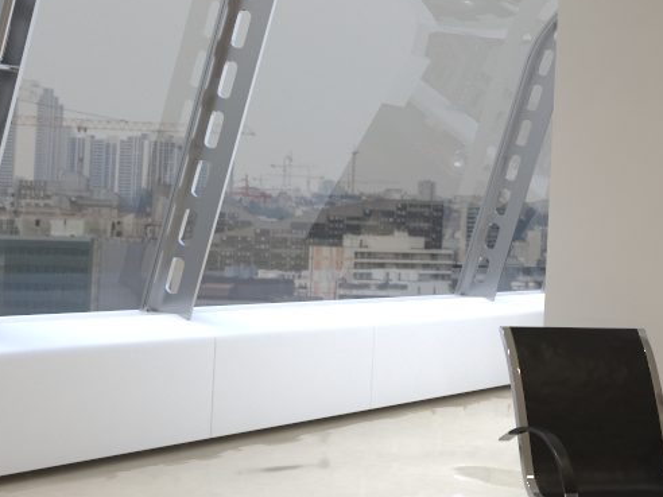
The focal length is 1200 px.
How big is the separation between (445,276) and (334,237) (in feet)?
5.33

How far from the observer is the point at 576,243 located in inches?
201

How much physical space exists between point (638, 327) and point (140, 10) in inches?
122

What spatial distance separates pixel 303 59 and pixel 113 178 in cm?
153

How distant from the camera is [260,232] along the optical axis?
7705 millimetres

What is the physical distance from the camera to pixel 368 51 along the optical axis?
311 inches

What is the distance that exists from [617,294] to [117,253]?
3017 mm

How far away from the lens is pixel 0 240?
619 cm

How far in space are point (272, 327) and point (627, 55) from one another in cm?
312

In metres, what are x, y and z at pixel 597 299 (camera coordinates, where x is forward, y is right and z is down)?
(5.06, 1.14, 0.22)

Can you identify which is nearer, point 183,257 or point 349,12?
point 183,257

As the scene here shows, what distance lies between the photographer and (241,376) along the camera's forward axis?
7071 millimetres

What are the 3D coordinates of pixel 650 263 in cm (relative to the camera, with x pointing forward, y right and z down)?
(497, 134, 6)

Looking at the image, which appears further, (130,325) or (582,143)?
(130,325)

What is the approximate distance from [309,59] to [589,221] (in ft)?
9.56

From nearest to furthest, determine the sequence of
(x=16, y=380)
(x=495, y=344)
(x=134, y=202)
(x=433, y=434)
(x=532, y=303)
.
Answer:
(x=16, y=380) → (x=134, y=202) → (x=433, y=434) → (x=495, y=344) → (x=532, y=303)

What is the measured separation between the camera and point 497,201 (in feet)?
32.0

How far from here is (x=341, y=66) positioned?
25.4 ft

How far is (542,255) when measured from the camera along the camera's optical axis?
10.8m

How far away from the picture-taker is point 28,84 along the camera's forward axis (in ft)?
19.6

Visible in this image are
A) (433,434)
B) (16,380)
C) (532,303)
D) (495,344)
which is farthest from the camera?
(532,303)

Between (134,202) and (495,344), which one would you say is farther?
(495,344)

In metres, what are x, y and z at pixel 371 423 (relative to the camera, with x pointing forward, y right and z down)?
(7.87, 0.26, 1.14)
